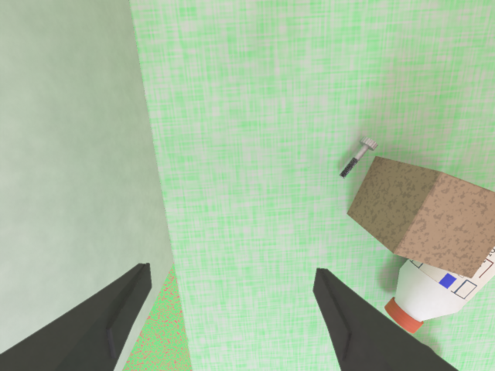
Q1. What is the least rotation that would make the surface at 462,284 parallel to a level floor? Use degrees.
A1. 18°

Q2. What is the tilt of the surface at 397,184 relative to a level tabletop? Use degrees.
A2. 90°

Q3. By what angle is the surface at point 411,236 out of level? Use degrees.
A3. 0°

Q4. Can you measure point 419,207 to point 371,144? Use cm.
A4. 6.6cm

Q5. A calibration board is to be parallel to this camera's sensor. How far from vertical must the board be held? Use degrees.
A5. 74°

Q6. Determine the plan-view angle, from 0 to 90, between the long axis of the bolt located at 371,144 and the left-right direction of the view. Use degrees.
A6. 56°

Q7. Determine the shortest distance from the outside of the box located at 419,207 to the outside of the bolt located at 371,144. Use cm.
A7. 0.9cm

